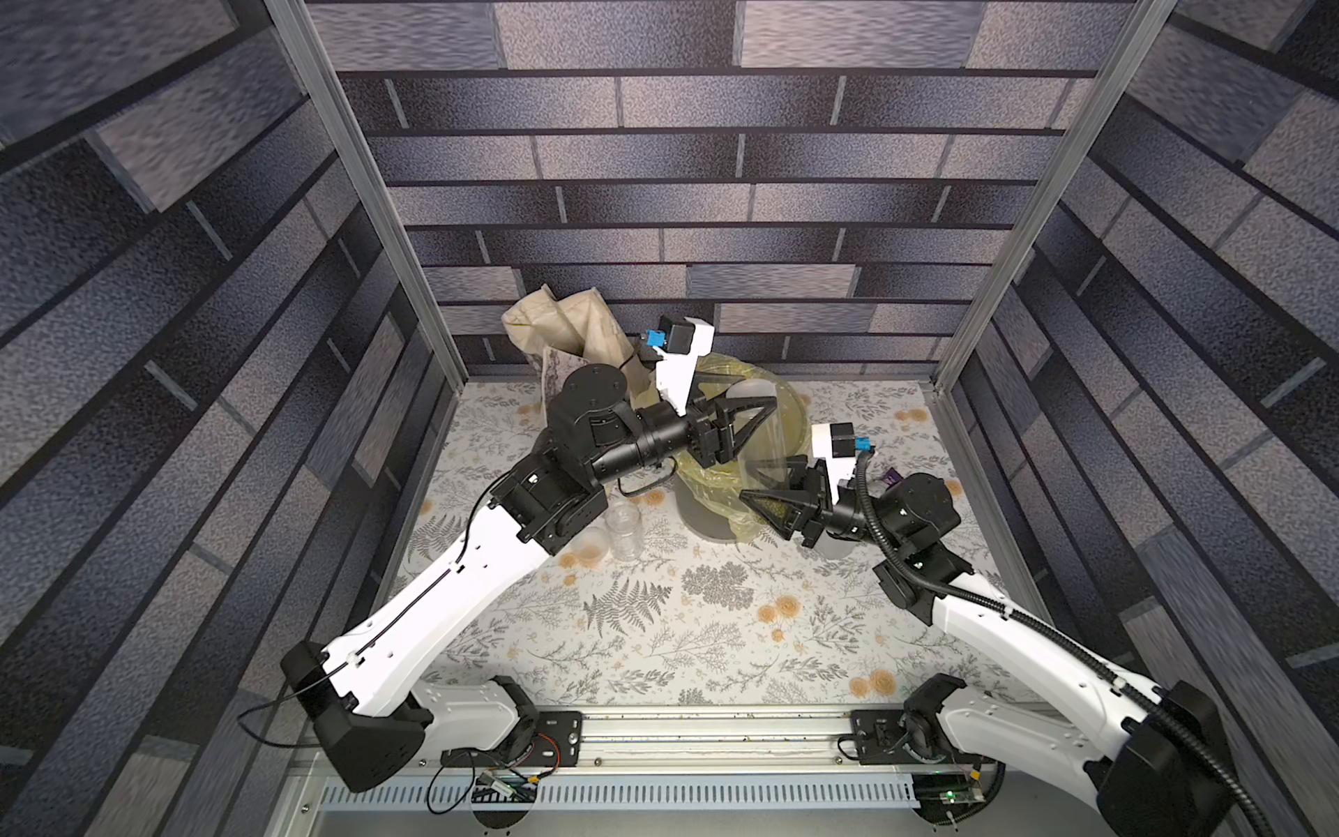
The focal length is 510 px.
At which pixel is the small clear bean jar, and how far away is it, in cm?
(628, 540), 93.9 cm
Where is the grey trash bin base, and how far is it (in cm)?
(717, 523), 72.5 cm
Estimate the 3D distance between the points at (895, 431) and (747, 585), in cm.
51.2
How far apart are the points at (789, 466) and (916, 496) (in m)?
0.151
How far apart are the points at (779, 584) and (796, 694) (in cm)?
17.9
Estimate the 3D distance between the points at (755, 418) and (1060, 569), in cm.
74.3
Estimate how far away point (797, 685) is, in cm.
80.8
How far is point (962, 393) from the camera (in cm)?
122.0
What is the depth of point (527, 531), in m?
0.436
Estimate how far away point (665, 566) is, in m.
0.934
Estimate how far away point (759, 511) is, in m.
0.608
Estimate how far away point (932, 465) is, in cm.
107.8
